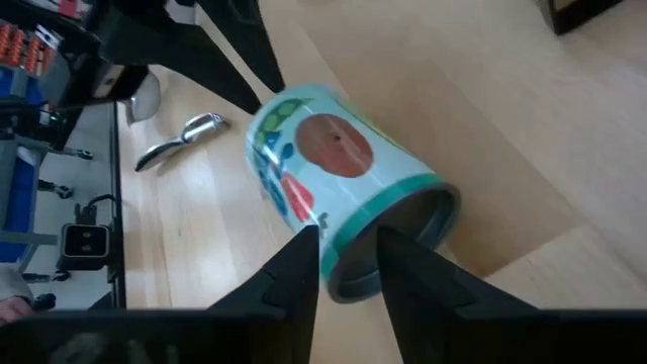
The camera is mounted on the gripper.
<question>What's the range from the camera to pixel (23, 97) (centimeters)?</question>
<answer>67.2</answer>
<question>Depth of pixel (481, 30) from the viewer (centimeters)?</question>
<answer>15.7</answer>
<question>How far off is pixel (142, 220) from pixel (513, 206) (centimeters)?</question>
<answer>36.7</answer>
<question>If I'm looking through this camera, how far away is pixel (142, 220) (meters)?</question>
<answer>0.366</answer>
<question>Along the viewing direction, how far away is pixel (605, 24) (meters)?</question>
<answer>0.125</answer>
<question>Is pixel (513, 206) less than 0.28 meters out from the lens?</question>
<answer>Yes</answer>
